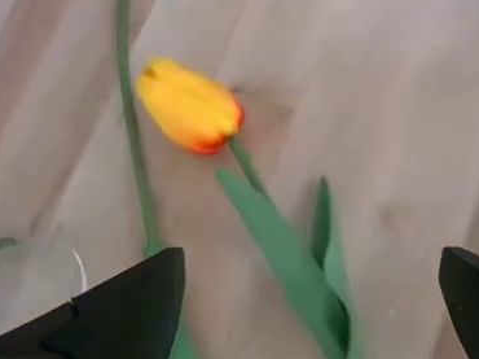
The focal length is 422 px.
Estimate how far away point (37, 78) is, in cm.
21.1
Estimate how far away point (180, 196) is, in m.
0.190
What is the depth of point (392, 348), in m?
0.169
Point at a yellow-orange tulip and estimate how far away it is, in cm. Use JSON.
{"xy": [190, 108], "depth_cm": 17.4}
